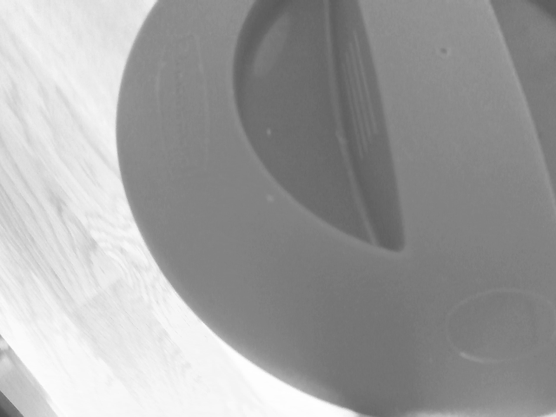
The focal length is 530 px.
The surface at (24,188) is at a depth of sixteen inches.
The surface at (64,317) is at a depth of seventeen inches.
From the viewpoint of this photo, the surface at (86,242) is seventeen inches away.
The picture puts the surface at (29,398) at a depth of seventeen inches.
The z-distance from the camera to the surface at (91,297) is seventeen inches.
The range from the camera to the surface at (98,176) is sixteen inches.
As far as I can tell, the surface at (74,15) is sixteen inches from the camera.
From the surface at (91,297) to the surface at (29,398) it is four inches.
